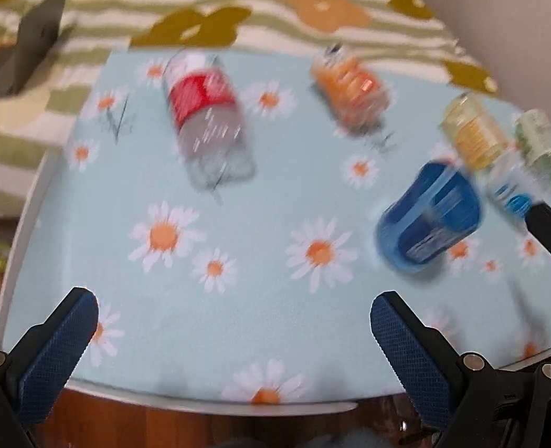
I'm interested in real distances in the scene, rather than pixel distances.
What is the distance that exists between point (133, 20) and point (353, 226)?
2.628 feet

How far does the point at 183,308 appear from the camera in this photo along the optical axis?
240 mm

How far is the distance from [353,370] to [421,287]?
10.0 cm

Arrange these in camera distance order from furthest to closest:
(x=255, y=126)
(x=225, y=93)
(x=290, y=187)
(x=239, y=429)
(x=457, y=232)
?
(x=239, y=429)
(x=255, y=126)
(x=290, y=187)
(x=225, y=93)
(x=457, y=232)

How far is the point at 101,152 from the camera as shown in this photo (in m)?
0.29

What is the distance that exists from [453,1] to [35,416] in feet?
4.82

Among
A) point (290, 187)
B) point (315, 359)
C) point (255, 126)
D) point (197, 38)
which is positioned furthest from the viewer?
point (197, 38)

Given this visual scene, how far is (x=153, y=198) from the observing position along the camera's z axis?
0.28 meters

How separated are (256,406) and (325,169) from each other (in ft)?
0.73

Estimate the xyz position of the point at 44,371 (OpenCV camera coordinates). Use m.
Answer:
(-0.059, 0.041, 0.063)

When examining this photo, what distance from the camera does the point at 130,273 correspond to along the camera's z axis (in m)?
0.24

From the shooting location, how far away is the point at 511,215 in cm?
32.0

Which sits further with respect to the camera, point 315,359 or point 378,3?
point 378,3

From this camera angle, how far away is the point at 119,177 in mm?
278

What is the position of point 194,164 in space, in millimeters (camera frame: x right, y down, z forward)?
(-75, -55, 292)

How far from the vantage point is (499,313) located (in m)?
0.27

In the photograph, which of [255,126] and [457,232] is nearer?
[457,232]

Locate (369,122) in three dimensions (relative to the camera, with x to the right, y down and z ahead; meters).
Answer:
(0.111, -0.116, 0.353)

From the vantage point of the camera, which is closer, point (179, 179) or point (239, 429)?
point (179, 179)

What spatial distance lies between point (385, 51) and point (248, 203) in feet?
1.98

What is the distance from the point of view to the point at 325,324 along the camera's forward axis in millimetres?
251

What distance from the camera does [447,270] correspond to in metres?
0.29

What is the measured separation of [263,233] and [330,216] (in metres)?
0.06
